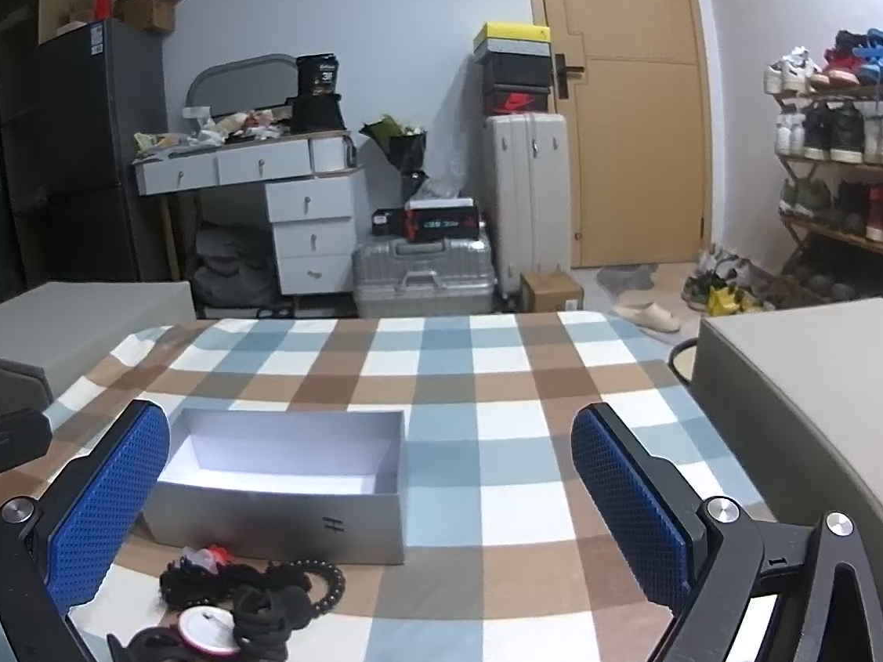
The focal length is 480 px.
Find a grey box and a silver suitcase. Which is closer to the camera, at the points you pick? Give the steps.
Grey box: at (265, 514), depth: about 26.4 cm
Silver suitcase: at (444, 276), depth: about 158.4 cm
Comparison: 26.4 < 158.4
Closer: grey box
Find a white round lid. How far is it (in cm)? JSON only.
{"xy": [204, 627], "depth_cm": 20.1}
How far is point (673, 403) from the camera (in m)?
0.391
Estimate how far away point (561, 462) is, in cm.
34.5
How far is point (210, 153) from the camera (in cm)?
183.1
